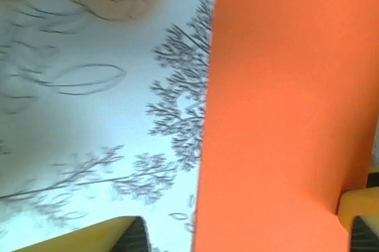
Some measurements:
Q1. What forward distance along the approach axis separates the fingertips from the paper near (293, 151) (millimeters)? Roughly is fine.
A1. 67 millimeters

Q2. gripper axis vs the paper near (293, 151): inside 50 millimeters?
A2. Yes

